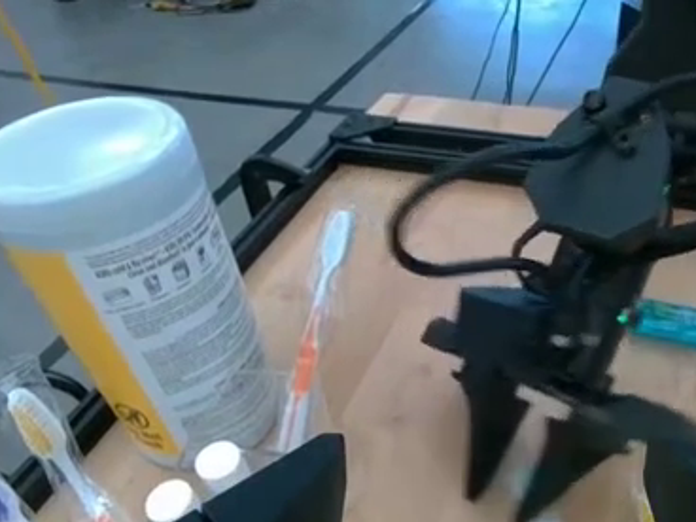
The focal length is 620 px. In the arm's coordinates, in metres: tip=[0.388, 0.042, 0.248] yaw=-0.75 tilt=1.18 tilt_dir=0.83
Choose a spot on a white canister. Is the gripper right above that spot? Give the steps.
White canister: at (84, 186)
Where the gripper would land: below the picture
Gap right in the picture: about -0.167 m
Gap up in the picture: about 0.179 m
Picture right, in the arm's axes = (cos(yaw), sin(yaw)) = (cos(-0.75), sin(-0.75)) = (0.732, -0.682)
Picture up, in the arm's axes = (-sin(yaw), cos(yaw)) = (0.682, 0.732)
Move = gap right * picture right + gap up * picture up = -0.167 * (0.732, -0.682) + 0.179 * (0.682, 0.732) = (0.000, 0.245) m
Target = tip + move = (0.388, 0.042) + (0.000, 0.245) = (0.388, 0.287) m
Length of the move = sqrt(0.000^2 + 0.245^2) = 0.245 m
Lined up (within 0.02 m)? 0.245 >= 0.02, so no
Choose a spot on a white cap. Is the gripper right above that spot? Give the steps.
White cap: at (169, 492)
Where the gripper would land: below the picture
Gap right in the picture: about -0.143 m
Gap up in the picture: about 0.099 m
Picture right, in the arm's axes = (cos(yaw), sin(yaw)) = (cos(-0.75), sin(-0.75)) = (0.732, -0.682)
Picture up, in the arm's axes = (-sin(yaw), cos(yaw)) = (0.682, 0.732)
Move = gap right * picture right + gap up * picture up = -0.143 * (0.732, -0.682) + 0.099 * (0.682, 0.732) = (-0.037, 0.170) m
Target = tip + move = (0.388, 0.042) + (-0.037, 0.170) = (0.351, 0.212) m
Length of the move = sqrt((-0.037)^2 + 0.170^2) = 0.174 m
Lined up (within 0.02 m)? 0.174 >= 0.02, so no
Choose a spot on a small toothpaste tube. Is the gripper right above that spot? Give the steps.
Small toothpaste tube: at (693, 328)
Where the gripper would land: below the picture
Gap right in the picture: about 0.170 m
Gap up in the picture: about 0.273 m
Picture right, in the arm's axes = (cos(yaw), sin(yaw)) = (cos(-0.75), sin(-0.75)) = (0.732, -0.682)
Picture up, in the arm's axes = (-sin(yaw), cos(yaw)) = (0.682, 0.732)
Move = gap right * picture right + gap up * picture up = 0.170 * (0.732, -0.682) + 0.273 * (0.682, 0.732) = (0.311, 0.084) m
Target = tip + move = (0.388, 0.042) + (0.311, 0.084) = (0.699, 0.126) m
Length of the move = sqrt(0.311^2 + 0.084^2) = 0.322 m
Lined up (within 0.02 m)? 0.322 >= 0.02, so no
